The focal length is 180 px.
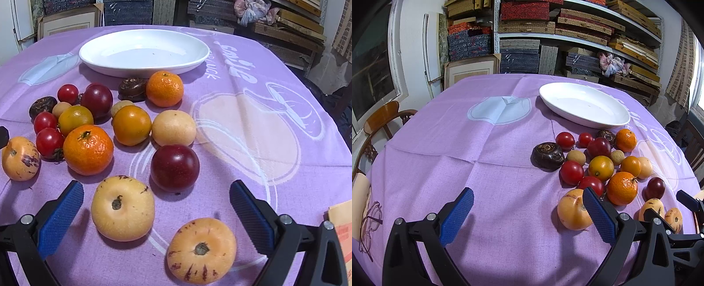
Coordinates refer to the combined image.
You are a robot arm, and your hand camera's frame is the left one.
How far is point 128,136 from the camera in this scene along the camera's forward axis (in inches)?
6.30

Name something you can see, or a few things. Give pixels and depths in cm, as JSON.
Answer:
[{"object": "purple tablecloth", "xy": [259, 144], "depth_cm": 19.7}, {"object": "empty white oval plate", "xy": [144, 52], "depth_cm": 33.8}]

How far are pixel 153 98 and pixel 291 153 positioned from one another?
18.9 centimetres

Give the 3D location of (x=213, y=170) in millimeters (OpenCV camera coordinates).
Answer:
(36, 26, 166)

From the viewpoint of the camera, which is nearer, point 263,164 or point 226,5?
point 263,164

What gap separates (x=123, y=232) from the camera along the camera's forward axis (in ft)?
0.313

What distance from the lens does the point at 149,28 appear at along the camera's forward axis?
54.4 cm

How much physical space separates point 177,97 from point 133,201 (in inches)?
5.64

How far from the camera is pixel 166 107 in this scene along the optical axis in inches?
8.80

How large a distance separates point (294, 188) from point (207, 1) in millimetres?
1355

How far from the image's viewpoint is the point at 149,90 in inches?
8.09

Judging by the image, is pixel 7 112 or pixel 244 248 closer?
pixel 244 248

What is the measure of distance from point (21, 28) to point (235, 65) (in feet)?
5.369

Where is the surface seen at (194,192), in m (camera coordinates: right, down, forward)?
(0.017, 0.043, 0.151)

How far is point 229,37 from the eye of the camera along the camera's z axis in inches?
21.74

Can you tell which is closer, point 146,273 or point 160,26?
point 146,273

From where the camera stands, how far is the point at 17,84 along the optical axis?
0.823 ft

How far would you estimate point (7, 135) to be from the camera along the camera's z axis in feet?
0.344
